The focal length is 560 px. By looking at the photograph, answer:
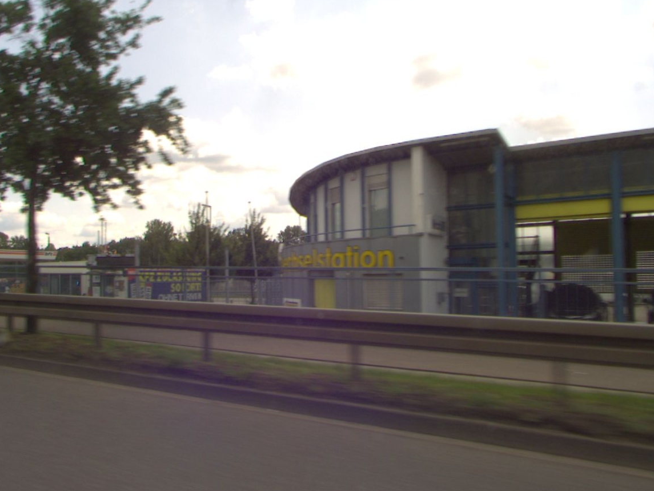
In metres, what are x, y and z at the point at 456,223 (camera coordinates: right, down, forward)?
(4.63, -0.75, 20.77)

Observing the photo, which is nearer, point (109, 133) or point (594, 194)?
point (109, 133)

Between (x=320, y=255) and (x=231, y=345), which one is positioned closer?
(x=231, y=345)

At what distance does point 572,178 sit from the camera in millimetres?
18917

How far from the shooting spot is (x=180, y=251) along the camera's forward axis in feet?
109

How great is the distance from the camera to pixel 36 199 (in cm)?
1118

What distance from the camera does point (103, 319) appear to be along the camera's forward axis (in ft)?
23.7

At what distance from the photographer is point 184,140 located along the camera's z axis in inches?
358

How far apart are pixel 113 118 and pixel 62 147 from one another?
1864 mm

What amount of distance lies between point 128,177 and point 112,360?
493 cm

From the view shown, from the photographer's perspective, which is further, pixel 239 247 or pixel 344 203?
pixel 239 247

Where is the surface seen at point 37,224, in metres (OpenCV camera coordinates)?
(-4.84, -0.34, 9.03)

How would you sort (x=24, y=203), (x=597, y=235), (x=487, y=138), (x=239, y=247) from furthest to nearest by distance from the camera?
(x=239, y=247), (x=597, y=235), (x=487, y=138), (x=24, y=203)

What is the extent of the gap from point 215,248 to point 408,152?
1757cm

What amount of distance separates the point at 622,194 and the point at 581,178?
1.28 m

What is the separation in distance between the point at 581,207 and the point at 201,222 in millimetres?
21714

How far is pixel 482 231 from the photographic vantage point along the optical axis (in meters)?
21.3

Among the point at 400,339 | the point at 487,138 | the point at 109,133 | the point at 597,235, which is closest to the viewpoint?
the point at 400,339

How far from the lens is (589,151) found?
1868 centimetres

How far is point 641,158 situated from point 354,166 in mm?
9132

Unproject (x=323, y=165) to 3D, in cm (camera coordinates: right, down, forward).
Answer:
(-17, -292, 2137)

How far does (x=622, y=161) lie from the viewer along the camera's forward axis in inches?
720

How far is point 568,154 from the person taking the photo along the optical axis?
18967mm
